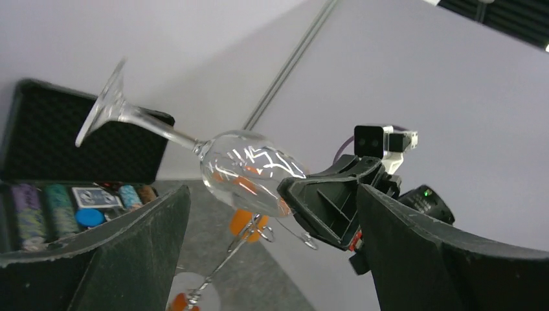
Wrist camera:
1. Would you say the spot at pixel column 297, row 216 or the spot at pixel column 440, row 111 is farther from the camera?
spot at pixel column 440, row 111
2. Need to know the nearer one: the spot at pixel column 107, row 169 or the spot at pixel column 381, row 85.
spot at pixel column 107, row 169
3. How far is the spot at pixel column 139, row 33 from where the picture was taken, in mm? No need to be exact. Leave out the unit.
630
